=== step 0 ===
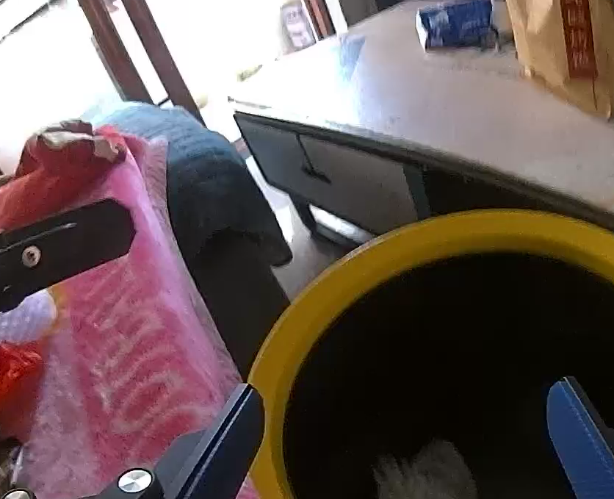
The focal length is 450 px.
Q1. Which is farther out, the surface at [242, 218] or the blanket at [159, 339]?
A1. Checking the surface at [242, 218] against the blanket at [159, 339], the farther from the camera turns out to be the surface at [242, 218].

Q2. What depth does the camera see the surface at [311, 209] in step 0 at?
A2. The surface at [311, 209] in step 0 is at a depth of 48.8 inches.

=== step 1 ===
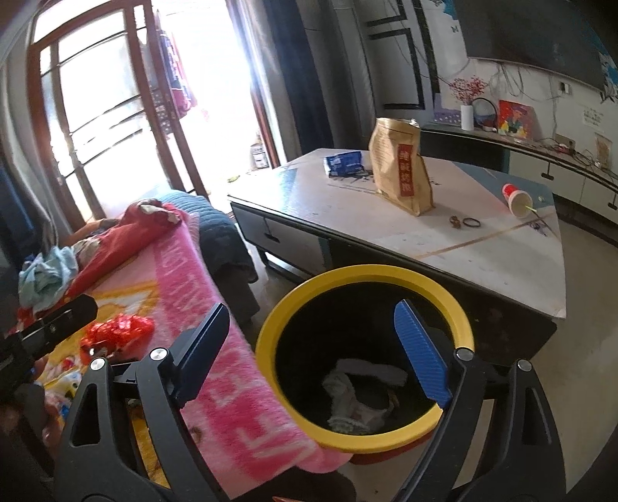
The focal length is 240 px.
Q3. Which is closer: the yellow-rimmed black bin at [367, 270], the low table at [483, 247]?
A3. Comparing how far the yellow-rimmed black bin at [367, 270] and the low table at [483, 247] are from the camera, the nearer is the yellow-rimmed black bin.

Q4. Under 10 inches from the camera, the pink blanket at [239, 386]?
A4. yes

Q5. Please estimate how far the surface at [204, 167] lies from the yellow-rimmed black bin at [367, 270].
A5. Measured in 3D, the distance from the surface at [204, 167] to the yellow-rimmed black bin at [367, 270] is 98.0 inches.

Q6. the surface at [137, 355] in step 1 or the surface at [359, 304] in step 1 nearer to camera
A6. Of the surface at [137, 355] in step 1 and the surface at [359, 304] in step 1, the shallower in depth is the surface at [137, 355] in step 1.

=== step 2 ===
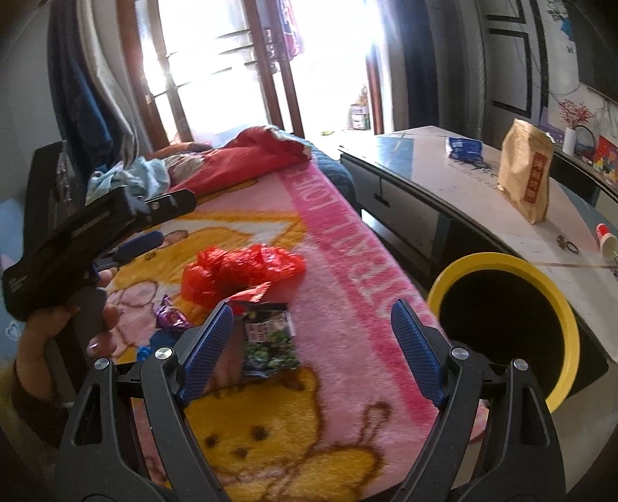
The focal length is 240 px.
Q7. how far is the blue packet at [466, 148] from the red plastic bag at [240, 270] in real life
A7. distance from the red plastic bag at [240, 270] to the blue packet at [466, 148] is roughly 37.6 inches

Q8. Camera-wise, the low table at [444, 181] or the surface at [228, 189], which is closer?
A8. The nearer to the camera, of the low table at [444, 181] and the surface at [228, 189], is the surface at [228, 189].

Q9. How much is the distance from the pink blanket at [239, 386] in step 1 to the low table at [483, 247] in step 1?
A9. Measured point to point, the pink blanket at [239, 386] in step 1 and the low table at [483, 247] in step 1 are 21.5 inches apart.

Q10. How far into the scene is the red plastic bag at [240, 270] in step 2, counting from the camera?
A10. The estimated depth of the red plastic bag at [240, 270] in step 2 from the camera is 9.7 inches.

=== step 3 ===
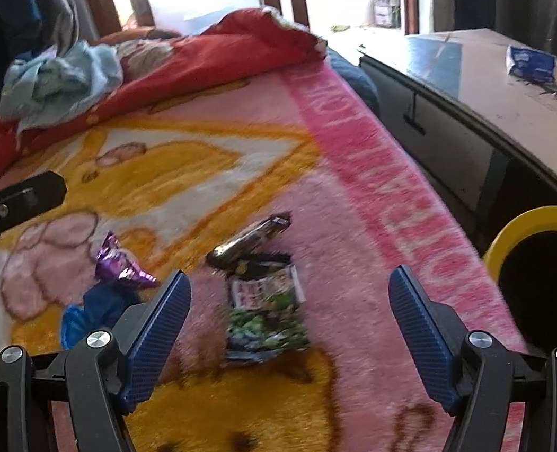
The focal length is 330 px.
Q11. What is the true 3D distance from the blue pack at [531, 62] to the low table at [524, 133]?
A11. The 3D distance between the blue pack at [531, 62] and the low table at [524, 133] comes to 14.9 inches.

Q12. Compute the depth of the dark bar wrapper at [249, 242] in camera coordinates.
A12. The distance between the lens and the dark bar wrapper at [249, 242] is 8.8 inches.

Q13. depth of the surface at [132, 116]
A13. Measured from the camera, the surface at [132, 116] is 18.5 inches away.

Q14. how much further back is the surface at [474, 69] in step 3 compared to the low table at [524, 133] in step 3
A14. The offset in depth of the surface at [474, 69] in step 3 relative to the low table at [524, 133] in step 3 is 8.8 inches.

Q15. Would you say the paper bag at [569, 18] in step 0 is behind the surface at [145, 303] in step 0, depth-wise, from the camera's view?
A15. yes

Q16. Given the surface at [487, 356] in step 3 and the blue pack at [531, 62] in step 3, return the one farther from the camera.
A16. Comparing the blue pack at [531, 62] in step 3 and the surface at [487, 356] in step 3, the more distant object is the blue pack at [531, 62] in step 3.

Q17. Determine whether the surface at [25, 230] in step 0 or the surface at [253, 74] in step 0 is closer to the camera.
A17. Of the surface at [25, 230] in step 0 and the surface at [253, 74] in step 0, the one in front from the camera's view is the surface at [25, 230] in step 0.

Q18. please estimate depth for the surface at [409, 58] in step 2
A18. The z-distance from the camera to the surface at [409, 58] in step 2 is 48.1 inches.

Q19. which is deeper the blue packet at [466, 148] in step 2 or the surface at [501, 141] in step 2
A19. Measured from the camera, the farther of the blue packet at [466, 148] in step 2 and the surface at [501, 141] in step 2 is the surface at [501, 141] in step 2.

